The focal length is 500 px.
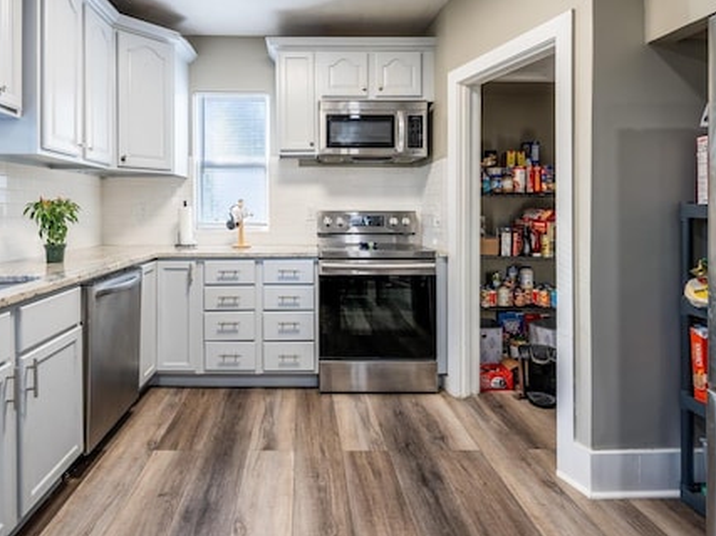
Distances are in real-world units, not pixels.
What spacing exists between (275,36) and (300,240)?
60.9 inches

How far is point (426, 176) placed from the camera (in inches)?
148

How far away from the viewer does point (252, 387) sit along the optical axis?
10.6 feet

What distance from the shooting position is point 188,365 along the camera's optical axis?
10.2 feet

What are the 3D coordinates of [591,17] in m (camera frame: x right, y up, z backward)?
(0.92, 1.01, -2.07)

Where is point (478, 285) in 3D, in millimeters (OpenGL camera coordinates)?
(714, -98, -3172)

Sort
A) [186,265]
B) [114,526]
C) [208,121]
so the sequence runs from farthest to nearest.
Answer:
[208,121], [186,265], [114,526]

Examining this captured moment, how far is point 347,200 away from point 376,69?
0.96 m

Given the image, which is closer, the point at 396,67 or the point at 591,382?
the point at 591,382

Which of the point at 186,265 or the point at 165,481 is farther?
the point at 186,265

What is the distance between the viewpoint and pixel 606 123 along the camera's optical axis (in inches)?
83.2

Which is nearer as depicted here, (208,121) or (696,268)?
(696,268)

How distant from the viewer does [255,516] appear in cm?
187

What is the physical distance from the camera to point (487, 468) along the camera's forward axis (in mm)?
2364

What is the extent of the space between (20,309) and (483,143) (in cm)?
314

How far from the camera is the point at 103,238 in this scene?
3.53 metres

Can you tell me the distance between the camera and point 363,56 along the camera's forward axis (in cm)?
339

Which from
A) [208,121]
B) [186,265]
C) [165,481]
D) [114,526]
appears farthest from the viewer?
[208,121]

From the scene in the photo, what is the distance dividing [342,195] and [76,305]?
223 centimetres

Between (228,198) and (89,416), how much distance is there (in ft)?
6.68

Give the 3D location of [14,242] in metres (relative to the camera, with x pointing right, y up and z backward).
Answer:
(-1.77, 0.13, -2.34)

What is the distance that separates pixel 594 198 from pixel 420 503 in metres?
1.39

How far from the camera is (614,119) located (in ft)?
6.93
